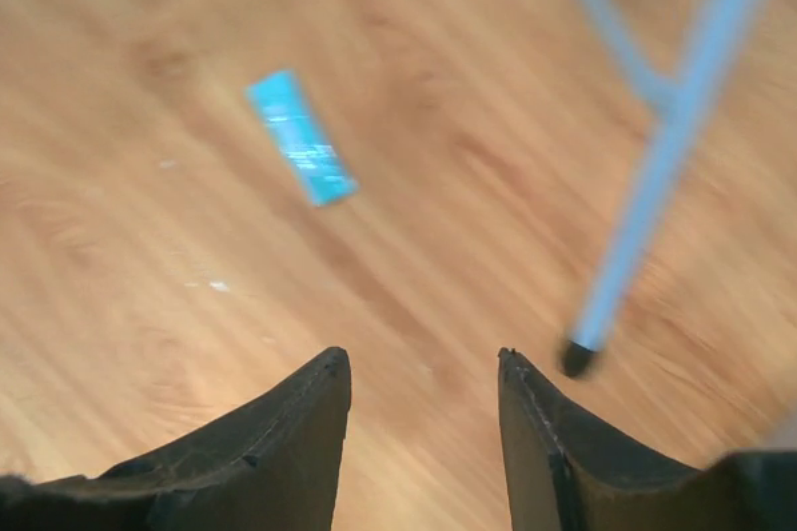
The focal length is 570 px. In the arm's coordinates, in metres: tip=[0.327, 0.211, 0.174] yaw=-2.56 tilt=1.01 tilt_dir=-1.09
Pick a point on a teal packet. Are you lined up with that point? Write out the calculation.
Teal packet: pixel (275, 98)
Going straight down, the gripper lands at: (390, 366)
Gap right in the picture ≈ -0.064 m
Gap up in the picture ≈ 0.144 m
Picture right, in the arm's axes = (cos(yaw), sin(yaw)) = (cos(-2.56), sin(-2.56)) = (-0.836, -0.549)
Picture up, in the arm's axes = (-sin(yaw), cos(yaw)) = (0.549, -0.836)
Move = gap right × picture right + gap up × picture up = -0.064 × (-0.836, -0.549) + 0.144 × (0.549, -0.836) = (0.133, -0.085) m
New position = tip + move = (0.327, 0.211) + (0.133, -0.085) = (0.460, 0.126) m
Distance to move = √(0.133² + (-0.085)²) = 0.158 m
Lined up (within 0.02 m)? 0.158 ≥ 0.02, so no
